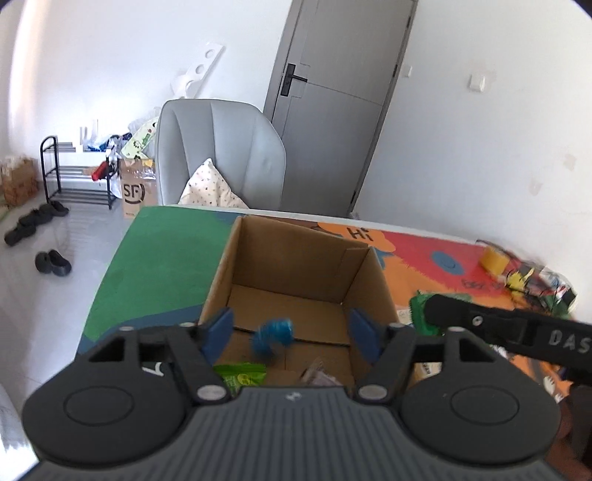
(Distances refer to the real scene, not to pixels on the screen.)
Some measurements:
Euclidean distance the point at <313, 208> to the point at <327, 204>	0.11 m
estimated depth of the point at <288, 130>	1.80 m
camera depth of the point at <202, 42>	1.32 m
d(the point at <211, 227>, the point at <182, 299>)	0.17 m
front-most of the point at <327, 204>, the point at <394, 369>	the point at <394, 369>
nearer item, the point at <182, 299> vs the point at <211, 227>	the point at <182, 299>
